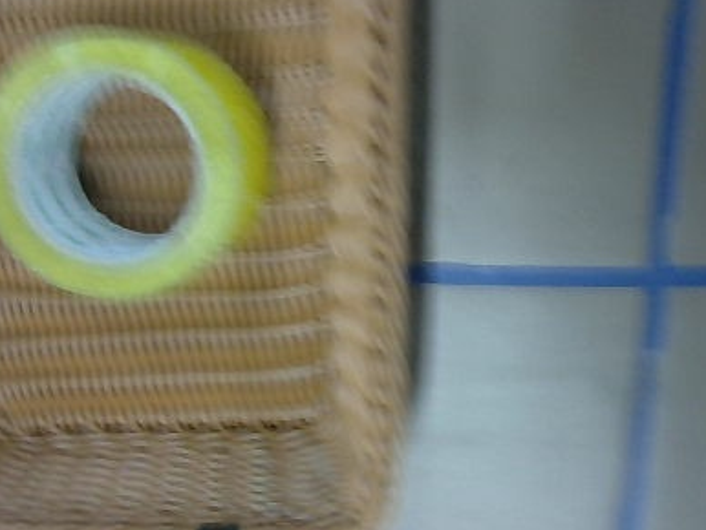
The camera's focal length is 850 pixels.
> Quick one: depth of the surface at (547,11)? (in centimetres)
35.3 cm.
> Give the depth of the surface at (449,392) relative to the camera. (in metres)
0.404 m.
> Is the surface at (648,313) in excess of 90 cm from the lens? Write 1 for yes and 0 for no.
0
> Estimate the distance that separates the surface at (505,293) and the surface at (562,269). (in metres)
0.028 m.
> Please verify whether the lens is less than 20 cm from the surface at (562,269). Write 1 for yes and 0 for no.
0
